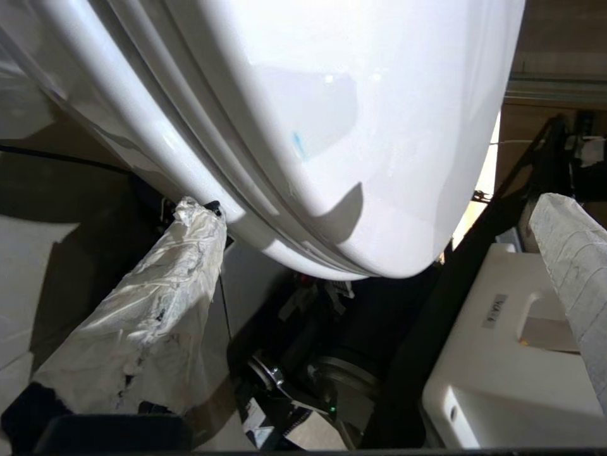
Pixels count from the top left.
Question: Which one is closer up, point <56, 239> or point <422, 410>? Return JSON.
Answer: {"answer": "point <422, 410>"}

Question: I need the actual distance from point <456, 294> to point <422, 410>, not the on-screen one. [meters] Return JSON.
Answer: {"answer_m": 0.116}

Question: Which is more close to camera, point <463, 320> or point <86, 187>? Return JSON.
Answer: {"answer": "point <463, 320>"}

